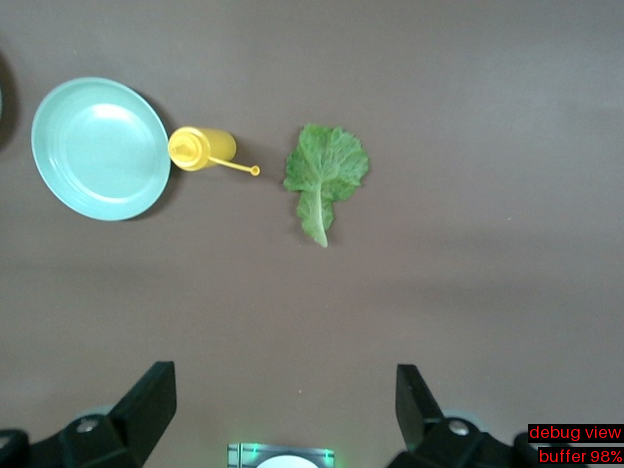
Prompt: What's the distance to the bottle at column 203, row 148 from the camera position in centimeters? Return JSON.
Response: {"result_cm": 41.2}

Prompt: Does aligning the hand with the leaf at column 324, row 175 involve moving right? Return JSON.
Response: {"result": true}

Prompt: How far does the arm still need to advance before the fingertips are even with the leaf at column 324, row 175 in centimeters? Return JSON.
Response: {"result_cm": 39.3}

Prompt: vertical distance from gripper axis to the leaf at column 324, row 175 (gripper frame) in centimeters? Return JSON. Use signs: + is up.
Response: {"up_cm": 10.1}

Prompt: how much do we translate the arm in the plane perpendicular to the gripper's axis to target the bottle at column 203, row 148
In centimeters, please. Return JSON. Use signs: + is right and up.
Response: {"right_cm": -10.8, "up_cm": 12.5}

